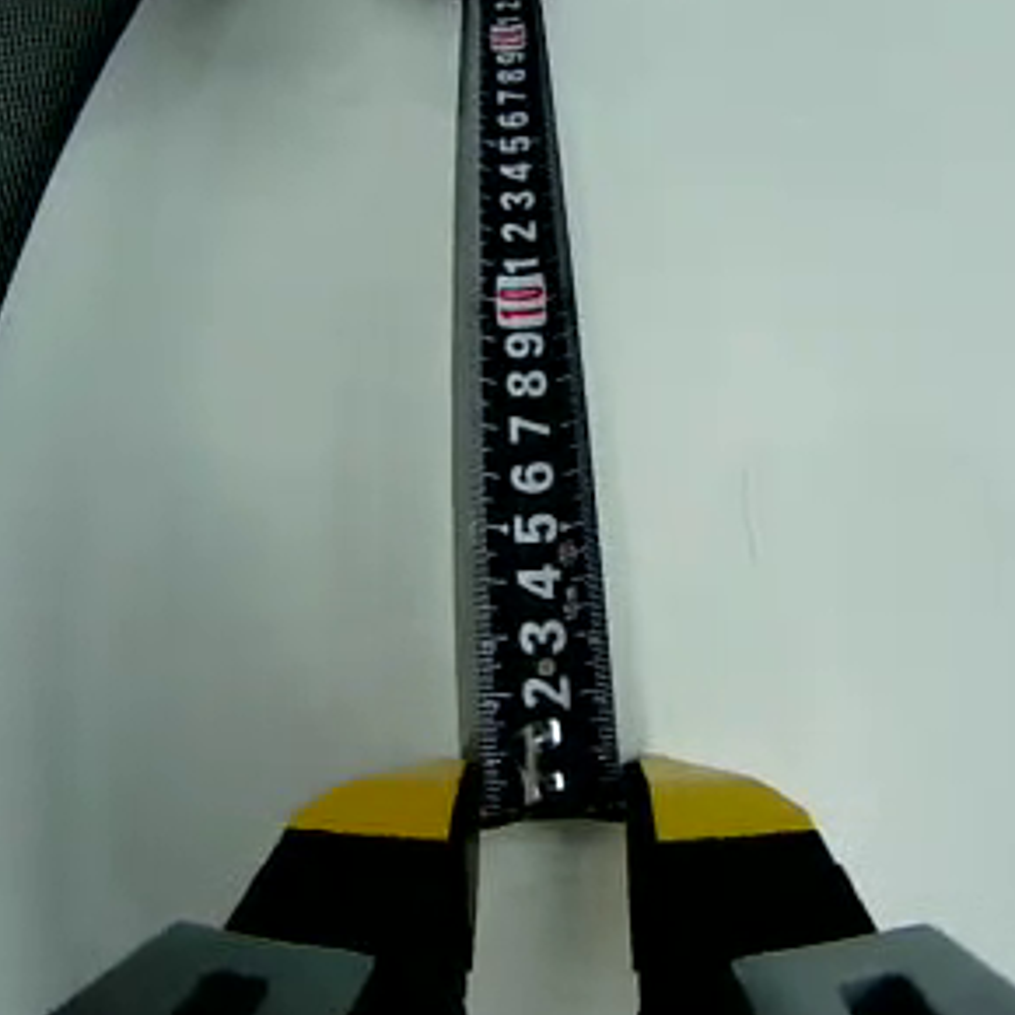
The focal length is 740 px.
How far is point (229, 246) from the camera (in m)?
0.18
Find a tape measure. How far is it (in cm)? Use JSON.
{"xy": [526, 463], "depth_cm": 13.9}
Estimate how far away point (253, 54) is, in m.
0.22
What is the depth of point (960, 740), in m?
0.12
